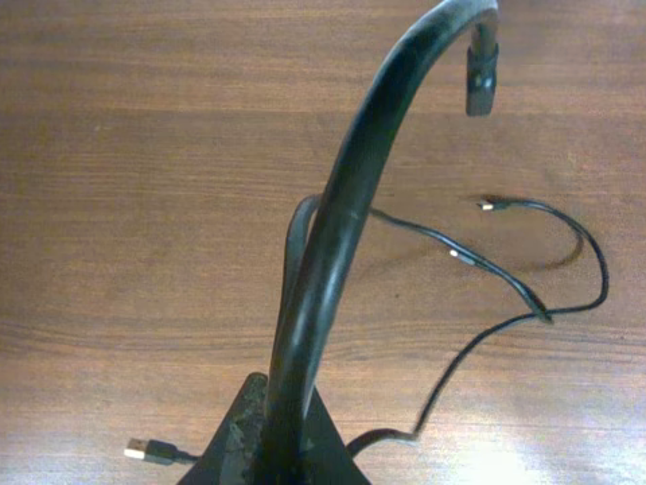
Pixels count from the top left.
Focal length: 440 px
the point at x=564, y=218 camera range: 50.0 centimeters
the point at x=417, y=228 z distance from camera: 48.7 centimeters
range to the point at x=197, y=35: 50.4 centimeters
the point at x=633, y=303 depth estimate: 49.3 centimeters
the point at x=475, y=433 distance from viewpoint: 46.0 centimeters
